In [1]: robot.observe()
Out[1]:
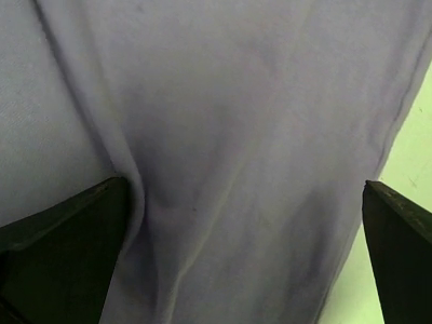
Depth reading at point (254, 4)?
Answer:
It's 16.1 centimetres away.
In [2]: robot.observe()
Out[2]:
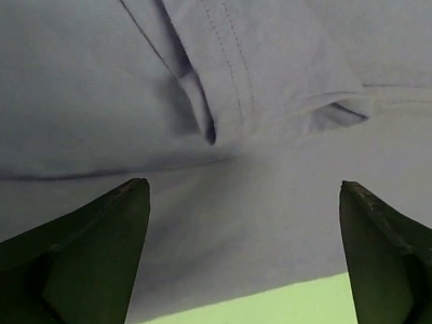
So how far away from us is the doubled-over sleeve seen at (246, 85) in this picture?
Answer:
Depth: 16.7 centimetres.
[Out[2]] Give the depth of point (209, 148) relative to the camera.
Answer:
The camera is 18.9 centimetres from point (209, 148).
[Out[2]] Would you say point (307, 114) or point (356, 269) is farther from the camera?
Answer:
The more distant is point (307, 114).
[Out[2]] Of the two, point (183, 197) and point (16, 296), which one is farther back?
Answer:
My answer is point (183, 197).
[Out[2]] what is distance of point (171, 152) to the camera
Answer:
18.4 centimetres from the camera.
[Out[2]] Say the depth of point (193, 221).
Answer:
It's about 20.5 centimetres away.
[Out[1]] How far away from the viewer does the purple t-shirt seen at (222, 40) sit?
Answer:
It's roughly 15.8 centimetres from the lens.
